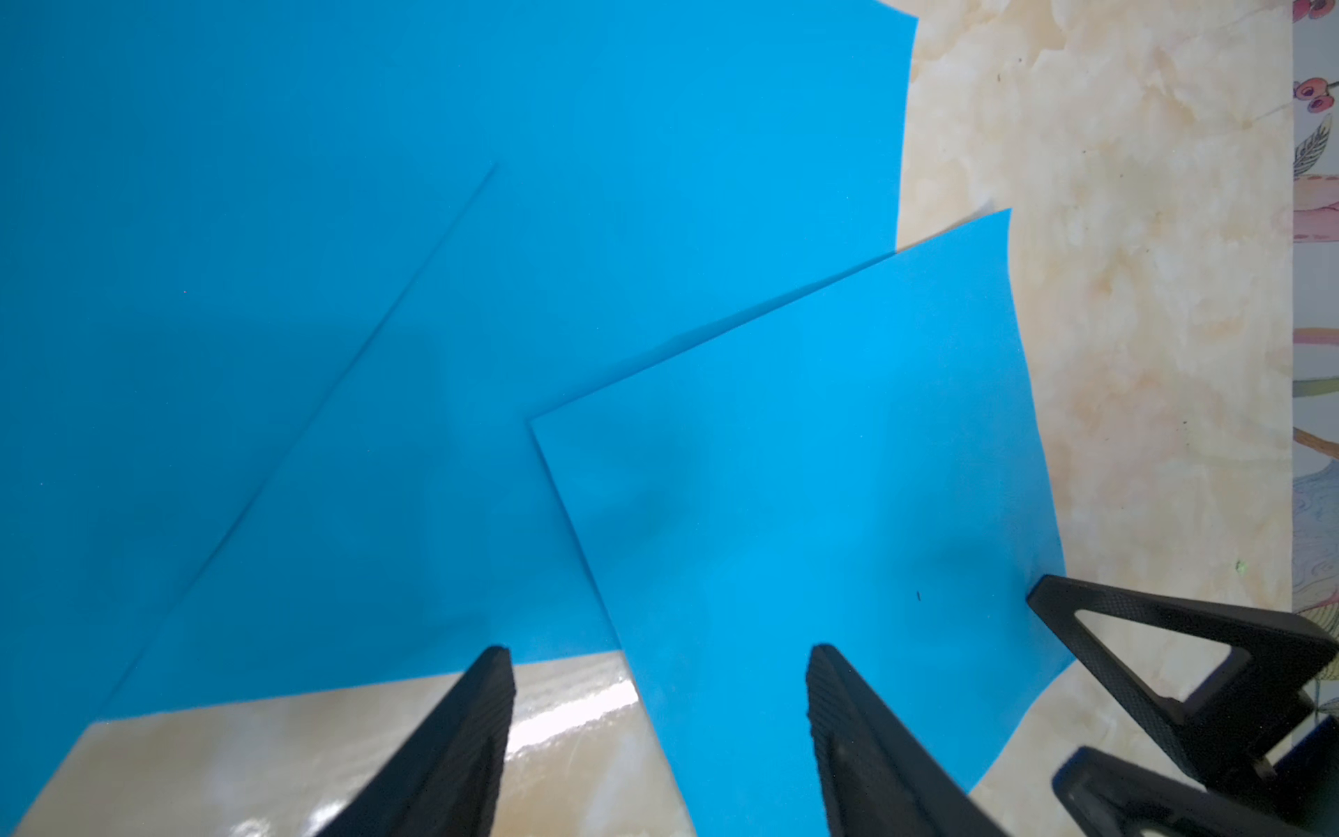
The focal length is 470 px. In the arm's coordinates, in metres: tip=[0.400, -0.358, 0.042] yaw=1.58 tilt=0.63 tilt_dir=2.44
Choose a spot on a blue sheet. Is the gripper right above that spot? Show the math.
Blue sheet: at (806, 486)
Going straight down, the gripper lands at: (617, 615)
Gap right in the picture ~ 0.062 m
Gap up in the picture ~ 0.027 m
Picture right, in the arm's axes = (cos(yaw), sin(yaw)) = (cos(1.58), sin(1.58)) = (-0.009, 1.000)
Picture up, in the arm's axes = (-sin(yaw), cos(yaw)) = (-1.000, -0.009)
Move = gap right * picture right + gap up * picture up = 0.062 * (-0.009, 1.000) + 0.027 * (-1.000, -0.009) = (-0.028, 0.062) m
Goal = tip + move = (0.400, -0.358) + (-0.028, 0.062) = (0.372, -0.296) m
Length of the move = sqrt((-0.028)**2 + 0.062**2) = 0.068 m
Lined up (within 0.02 m)? 0.068 >= 0.02, so no
